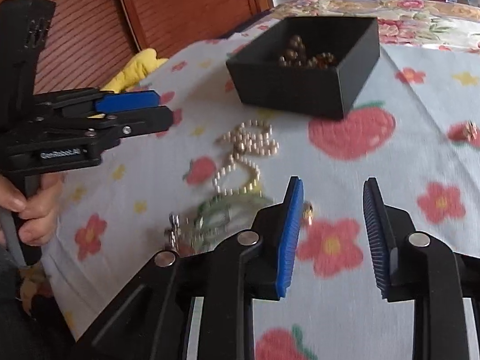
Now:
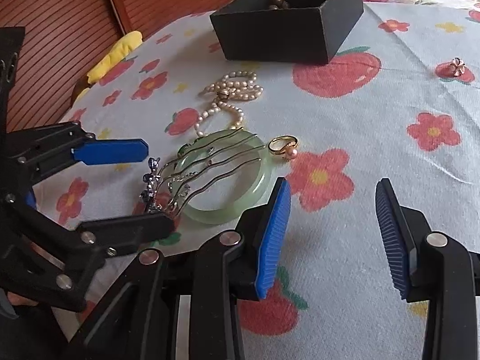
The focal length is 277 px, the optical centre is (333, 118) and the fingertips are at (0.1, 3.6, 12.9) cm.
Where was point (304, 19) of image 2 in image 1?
[321, 78]
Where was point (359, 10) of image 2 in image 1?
[376, 56]
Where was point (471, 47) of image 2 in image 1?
out of view
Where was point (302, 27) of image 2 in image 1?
[319, 85]
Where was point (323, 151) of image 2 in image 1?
[337, 219]
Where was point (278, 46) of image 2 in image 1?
[295, 100]
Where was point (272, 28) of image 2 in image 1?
[289, 83]
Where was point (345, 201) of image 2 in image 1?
[354, 270]
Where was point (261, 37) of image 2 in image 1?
[278, 89]
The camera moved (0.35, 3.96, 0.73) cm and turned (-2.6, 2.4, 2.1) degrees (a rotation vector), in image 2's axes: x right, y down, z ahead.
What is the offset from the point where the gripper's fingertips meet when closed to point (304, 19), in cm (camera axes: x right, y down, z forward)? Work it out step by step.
Match in image 1: (321, 78)
Lens distortion: too large to triangulate
Estimated depth ≈ 22.2 cm
Right of the camera ≈ -2.4 cm
Down from the camera ≈ -8.3 cm
From the fingertips = (right, down, depth) - fingertips = (-2.4, -8.3, 22.2) - (0.1, 3.6, 12.9) = (-2.5, -11.9, 9.3) cm
Would closing now pinch that exact spot? no
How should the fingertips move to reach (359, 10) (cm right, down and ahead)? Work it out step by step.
Match in image 1: (376, 56)
Lens distortion: too large to triangulate
Estimated depth ≈ 31.1 cm
Right of the camera ≈ 3.1 cm
Down from the camera ≈ -12.7 cm
From the fingertips = (right, down, depth) - fingertips = (3.1, -12.7, 31.1) - (0.1, 3.6, 12.9) = (3.0, -16.3, 18.2) cm
Would closing now pinch that exact spot? no
